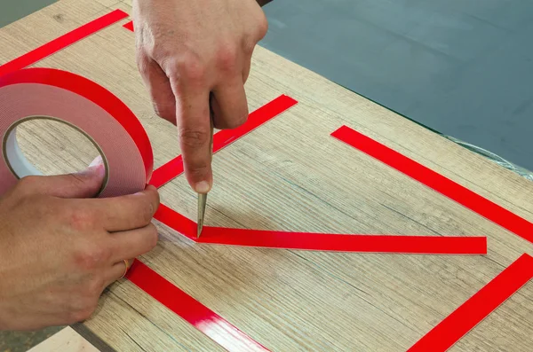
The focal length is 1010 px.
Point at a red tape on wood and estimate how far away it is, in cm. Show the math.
Position in the image: (322, 238)
Edge pixels: (154, 217), (484, 249)
Apparent size = sqrt((484 - 154)**2 + (249 - 217)**2) = 332 px
True size ~ 25.0 cm
Distance from the camera = focal length * true size / apparent size = 1010 * 25.0 / 332 = 76.1 cm
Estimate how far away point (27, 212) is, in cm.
70.7
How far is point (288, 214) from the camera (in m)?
0.784
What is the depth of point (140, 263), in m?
0.752
